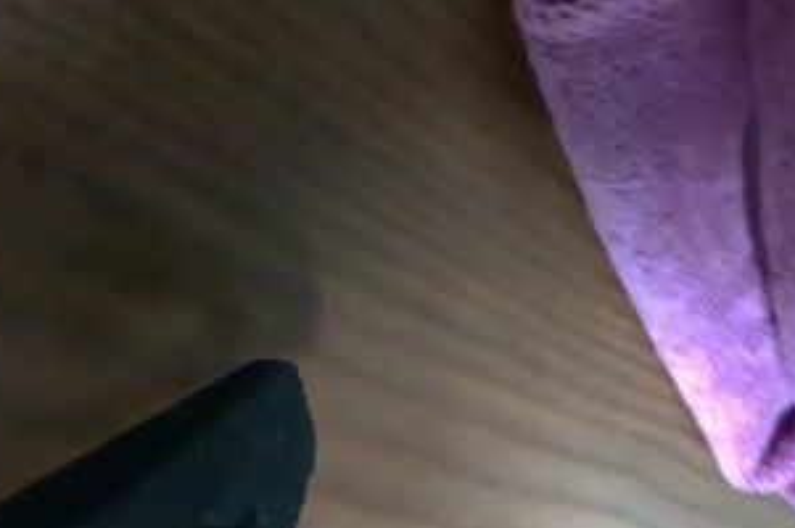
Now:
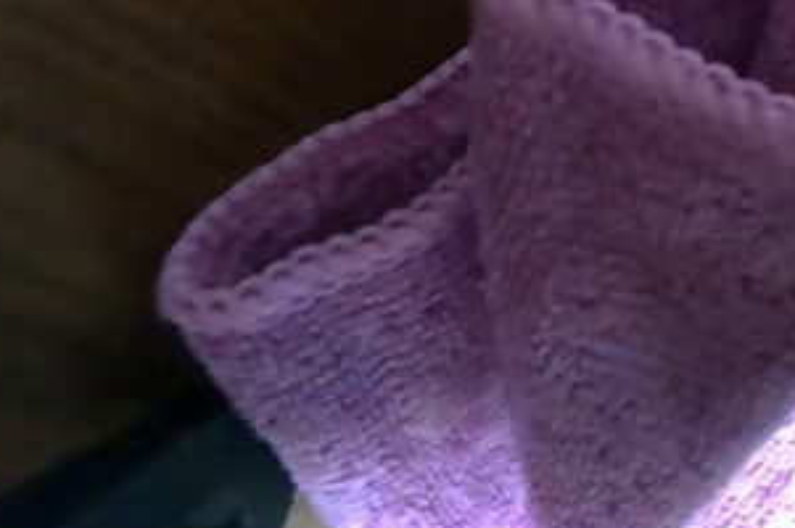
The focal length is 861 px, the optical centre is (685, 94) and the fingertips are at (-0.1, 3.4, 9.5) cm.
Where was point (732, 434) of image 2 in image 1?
out of view
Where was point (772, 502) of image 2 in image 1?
out of view
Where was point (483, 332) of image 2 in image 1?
[738, 71]
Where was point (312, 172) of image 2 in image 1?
out of view
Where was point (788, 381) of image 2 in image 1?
out of view
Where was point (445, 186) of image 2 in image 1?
out of view
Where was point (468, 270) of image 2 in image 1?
[736, 12]
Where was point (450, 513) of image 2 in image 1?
[695, 237]
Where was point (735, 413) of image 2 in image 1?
out of view
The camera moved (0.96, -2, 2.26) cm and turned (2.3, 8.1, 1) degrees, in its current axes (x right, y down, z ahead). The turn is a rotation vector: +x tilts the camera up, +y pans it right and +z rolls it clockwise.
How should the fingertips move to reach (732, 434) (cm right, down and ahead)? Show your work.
In image 1: out of view, so can't triangulate
Depth ≈ 8.5 cm
Right of the camera = (x - centre x) · depth / focal length = (732 - 685) · 8.5 / 861 = 0.5 cm
Down from the camera = (y - centre y) · depth / focal length = (434 - 94) · 8.5 / 861 = 3.4 cm
From the fingertips = (right, down, depth) - fingertips = (0.5, 3.4, 8.5) - (-0.1, 3.4, 9.5) = (0.6, 0.0, -1.0) cm
Between the fingers? yes
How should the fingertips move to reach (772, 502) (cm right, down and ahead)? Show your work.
In image 1: out of view, so can't triangulate
Depth ≈ 12.5 cm
Right of the camera = (x - centre x) · depth / focal length = (772 - 685) · 12.5 / 861 = 1.3 cm
Down from the camera = (y - centre y) · depth / focal length = (502 - 94) · 12.5 / 861 = 5.9 cm
From the fingertips = (right, down, depth) - fingertips = (1.3, 5.9, 12.5) - (-0.1, 3.4, 9.5) = (1.4, 2.5, 3.0) cm
Between the fingers? no
